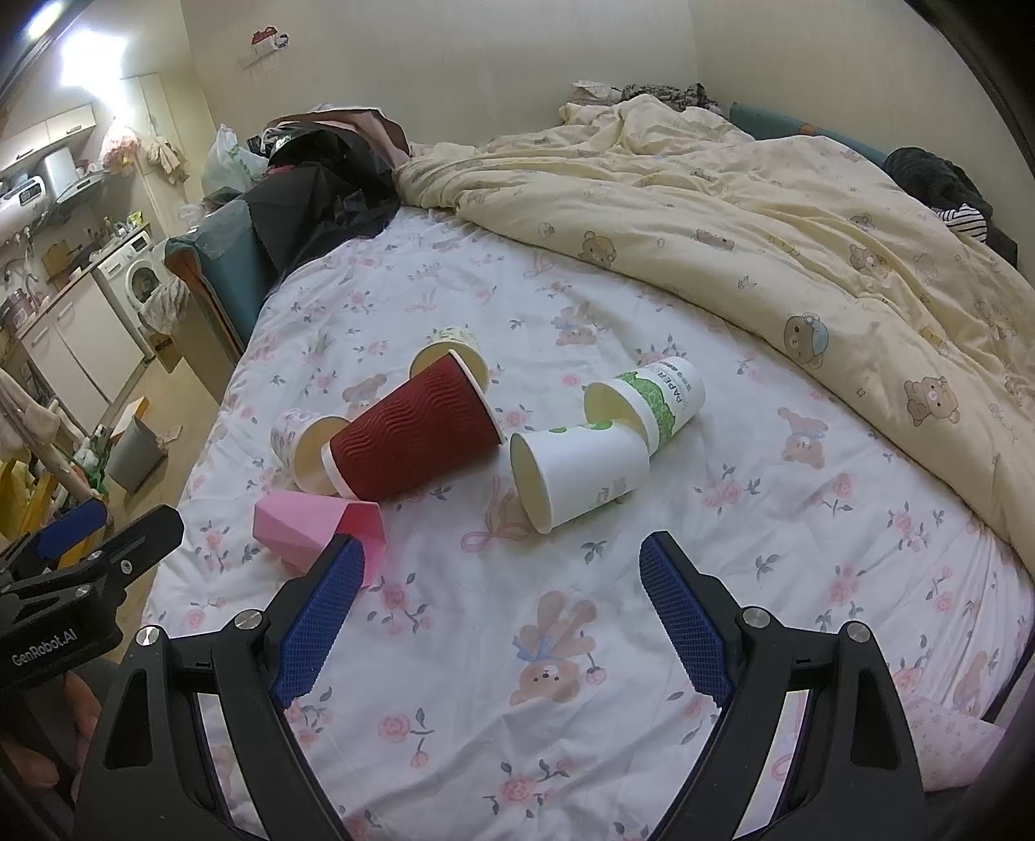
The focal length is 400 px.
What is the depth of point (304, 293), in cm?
57.3
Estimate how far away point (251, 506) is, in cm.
32.1
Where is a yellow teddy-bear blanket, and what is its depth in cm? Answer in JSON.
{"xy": [788, 237], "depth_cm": 39.8}
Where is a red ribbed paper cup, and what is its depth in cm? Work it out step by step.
Pixel: (436, 422)
Edge pixels: (382, 399), (435, 476)
Size in the image = √((435 − 382)² + (476 − 399)²) = 93 px
Actual size ≈ 7.0 cm
Distance from the camera = focal length × actual size ÷ size in the image = 400 × 7.0 ÷ 93 = 30.1 cm
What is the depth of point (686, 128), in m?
0.764
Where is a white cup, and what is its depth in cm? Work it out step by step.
Pixel: (569, 471)
Edge pixels: (563, 427), (597, 506)
Size in the image = √((597 − 563)² + (506 − 427)²) = 86 px
Actual size ≈ 5.6 cm
Distance from the camera = focal length × actual size ÷ size in the image = 400 × 5.6 ÷ 86 = 26.0 cm
